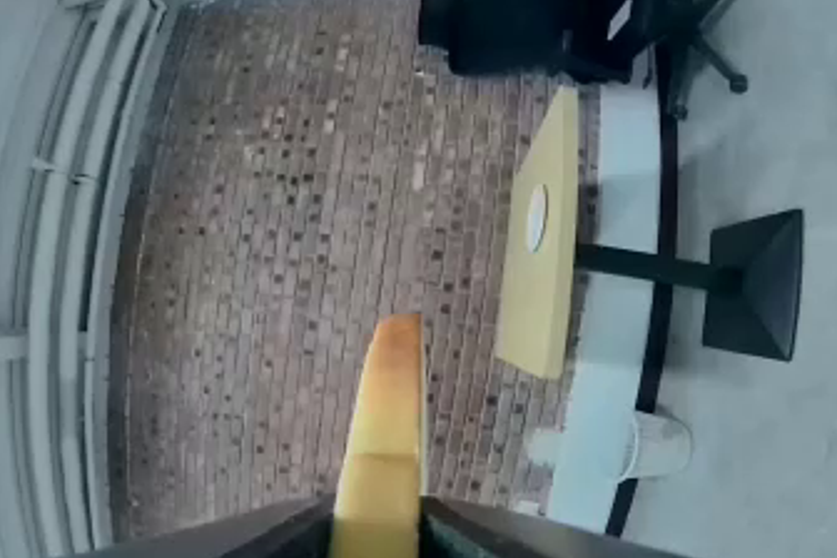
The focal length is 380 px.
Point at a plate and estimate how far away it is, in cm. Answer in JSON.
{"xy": [536, 217], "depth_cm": 86.4}
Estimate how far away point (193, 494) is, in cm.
180.6
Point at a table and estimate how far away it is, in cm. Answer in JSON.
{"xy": [541, 297], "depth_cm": 80.2}
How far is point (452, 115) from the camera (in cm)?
151.4
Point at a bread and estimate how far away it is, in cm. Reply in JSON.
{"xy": [379, 472], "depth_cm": 10.5}
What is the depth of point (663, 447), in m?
1.106
